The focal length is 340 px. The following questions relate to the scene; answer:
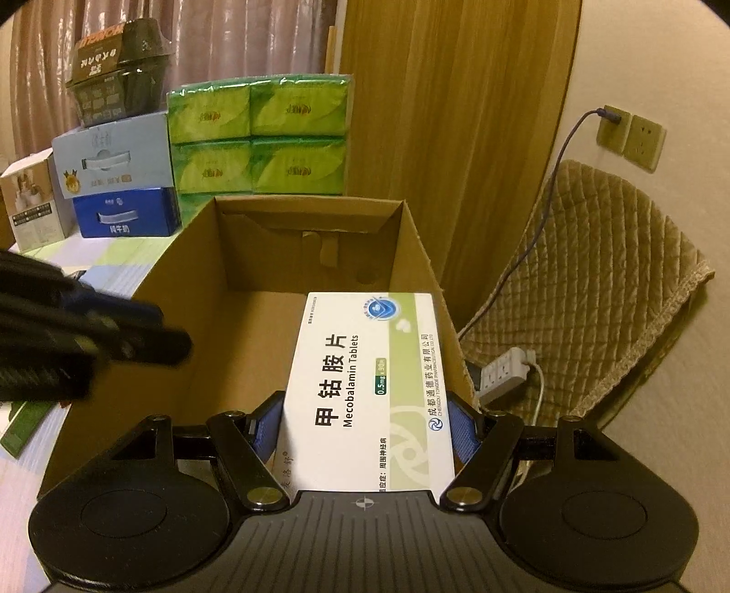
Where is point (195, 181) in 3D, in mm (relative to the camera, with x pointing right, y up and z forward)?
(-250, 199, 432)

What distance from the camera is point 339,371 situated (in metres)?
0.13

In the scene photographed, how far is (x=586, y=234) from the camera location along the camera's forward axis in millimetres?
508

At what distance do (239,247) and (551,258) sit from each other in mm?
567

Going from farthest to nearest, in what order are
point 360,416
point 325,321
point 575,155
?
point 575,155 > point 325,321 > point 360,416

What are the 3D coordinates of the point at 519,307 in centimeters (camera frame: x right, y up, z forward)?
(33.8, 1.9, 69.2)

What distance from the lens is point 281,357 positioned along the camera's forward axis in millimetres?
338

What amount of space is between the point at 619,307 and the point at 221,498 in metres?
0.56

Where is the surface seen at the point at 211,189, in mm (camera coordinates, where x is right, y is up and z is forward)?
(-225, 186, 441)

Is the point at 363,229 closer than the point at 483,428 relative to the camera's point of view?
No

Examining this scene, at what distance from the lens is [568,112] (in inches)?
22.02

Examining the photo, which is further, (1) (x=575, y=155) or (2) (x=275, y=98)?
(1) (x=575, y=155)

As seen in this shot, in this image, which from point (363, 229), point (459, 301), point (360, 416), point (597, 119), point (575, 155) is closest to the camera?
point (360, 416)

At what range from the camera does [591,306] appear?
1.595 feet

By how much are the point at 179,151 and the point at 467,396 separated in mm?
487

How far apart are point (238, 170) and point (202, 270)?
0.634ft

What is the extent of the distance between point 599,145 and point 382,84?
0.44 meters

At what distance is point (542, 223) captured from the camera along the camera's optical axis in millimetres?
597

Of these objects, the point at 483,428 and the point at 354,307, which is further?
the point at 354,307

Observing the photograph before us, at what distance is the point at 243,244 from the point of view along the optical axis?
365 millimetres

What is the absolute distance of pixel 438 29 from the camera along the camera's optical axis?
18.26 inches

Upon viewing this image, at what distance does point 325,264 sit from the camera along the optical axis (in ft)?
1.26

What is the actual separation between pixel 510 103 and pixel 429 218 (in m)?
0.33
